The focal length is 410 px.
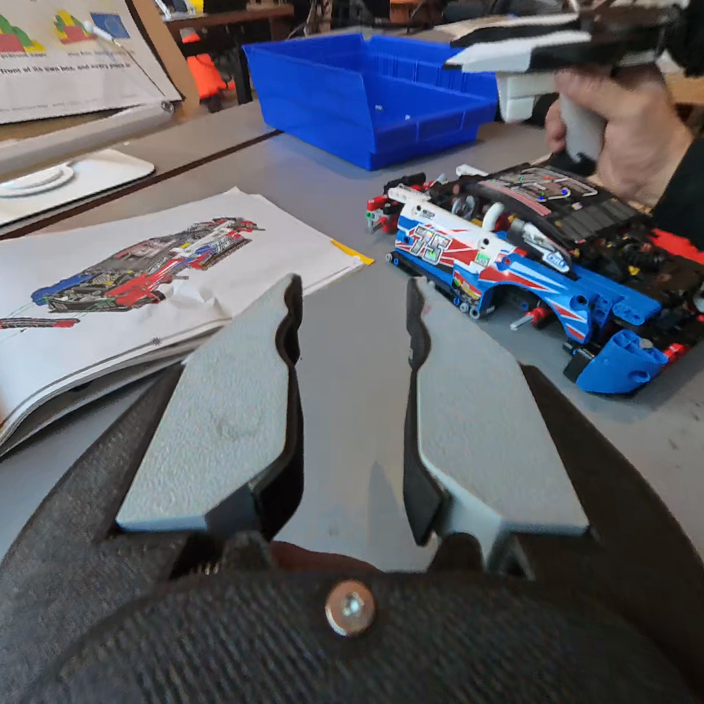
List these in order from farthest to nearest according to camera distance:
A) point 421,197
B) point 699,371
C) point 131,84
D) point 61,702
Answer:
point 131,84 → point 421,197 → point 699,371 → point 61,702

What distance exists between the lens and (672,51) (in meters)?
0.284

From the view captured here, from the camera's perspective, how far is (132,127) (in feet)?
1.285

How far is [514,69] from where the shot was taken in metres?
0.293

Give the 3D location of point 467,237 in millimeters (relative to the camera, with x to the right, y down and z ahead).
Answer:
(77, -76, 267)

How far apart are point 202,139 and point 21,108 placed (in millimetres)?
266

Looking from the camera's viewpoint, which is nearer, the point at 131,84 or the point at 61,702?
the point at 61,702

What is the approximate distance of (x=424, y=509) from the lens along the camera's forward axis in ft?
0.252

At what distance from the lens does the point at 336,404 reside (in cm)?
22.9

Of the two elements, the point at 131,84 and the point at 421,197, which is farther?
the point at 131,84

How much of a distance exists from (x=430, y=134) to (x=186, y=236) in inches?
12.12

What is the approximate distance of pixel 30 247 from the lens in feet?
1.008

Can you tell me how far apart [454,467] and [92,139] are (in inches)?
17.41

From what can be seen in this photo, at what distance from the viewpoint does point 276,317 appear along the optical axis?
10.8cm

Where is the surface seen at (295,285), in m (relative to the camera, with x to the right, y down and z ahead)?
(-0.017, -0.021, 0.126)

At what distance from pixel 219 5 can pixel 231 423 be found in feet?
7.336

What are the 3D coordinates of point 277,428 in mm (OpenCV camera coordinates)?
(-14, 14, 79)

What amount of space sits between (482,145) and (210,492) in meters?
0.577

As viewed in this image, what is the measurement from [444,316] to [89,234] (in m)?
0.353

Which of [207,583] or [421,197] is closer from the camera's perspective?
[207,583]

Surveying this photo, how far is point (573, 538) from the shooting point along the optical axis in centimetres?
6.3

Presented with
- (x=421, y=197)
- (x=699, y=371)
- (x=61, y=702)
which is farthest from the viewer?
(x=421, y=197)

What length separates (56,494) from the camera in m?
0.069
